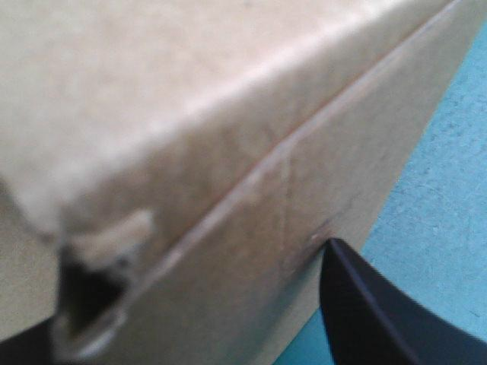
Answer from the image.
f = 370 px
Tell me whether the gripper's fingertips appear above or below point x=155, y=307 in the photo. above
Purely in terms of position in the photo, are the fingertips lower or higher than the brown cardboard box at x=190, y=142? lower
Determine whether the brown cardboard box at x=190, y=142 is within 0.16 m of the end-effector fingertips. yes
